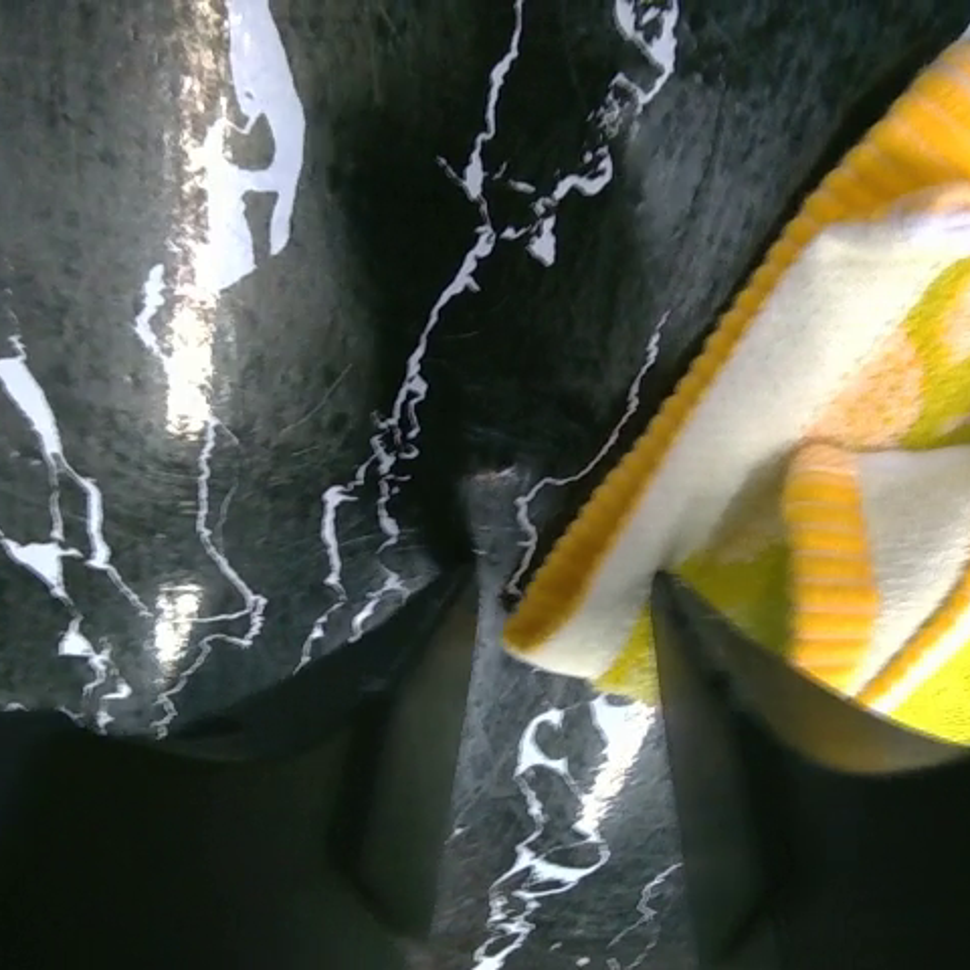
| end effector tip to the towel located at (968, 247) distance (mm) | 88 |
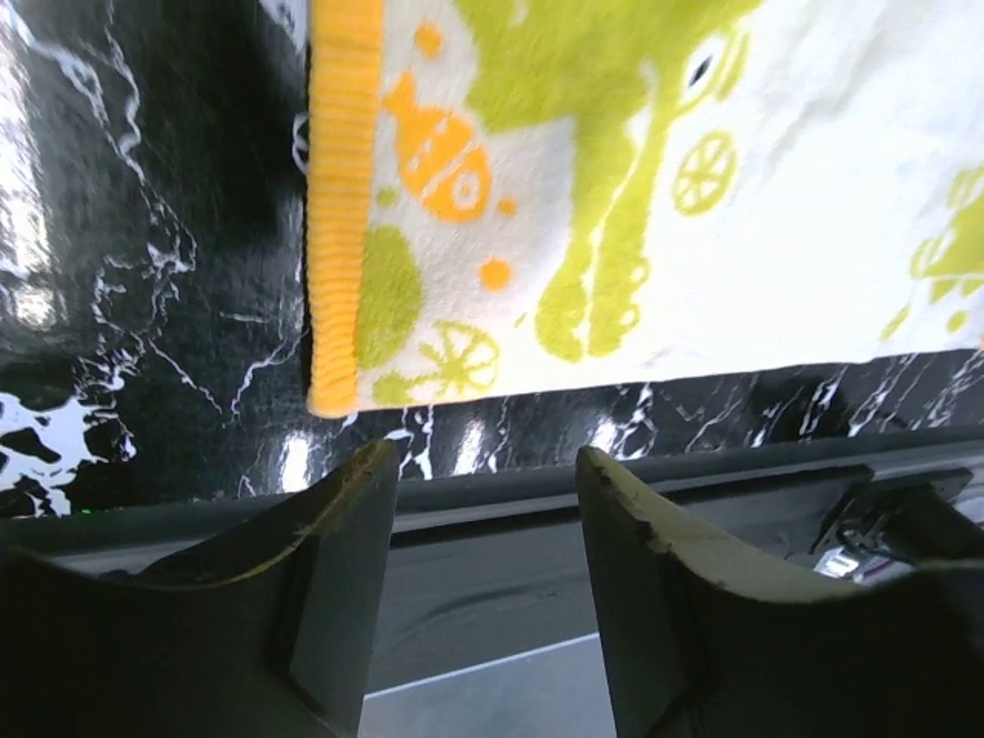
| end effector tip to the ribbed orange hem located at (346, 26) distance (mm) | 120 |
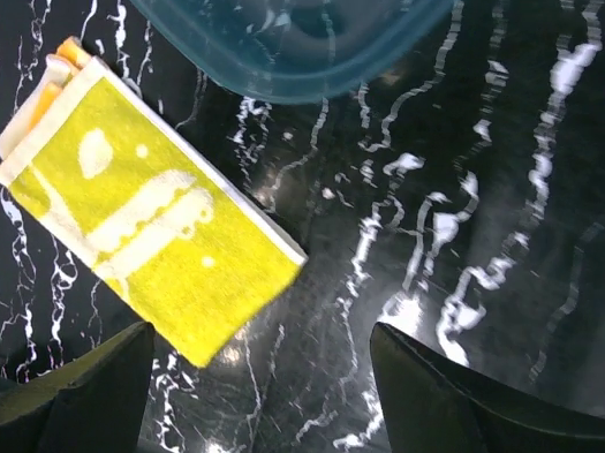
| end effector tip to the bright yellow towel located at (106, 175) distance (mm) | 253 |
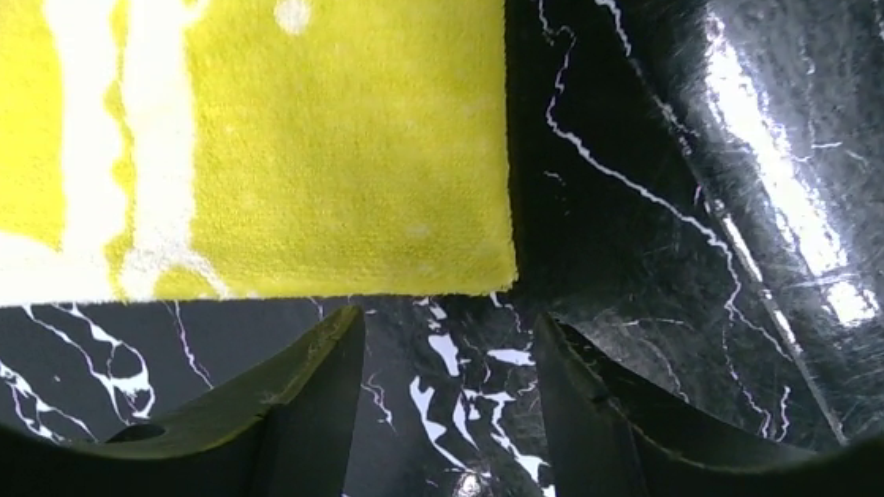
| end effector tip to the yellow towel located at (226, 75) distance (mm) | 90 |
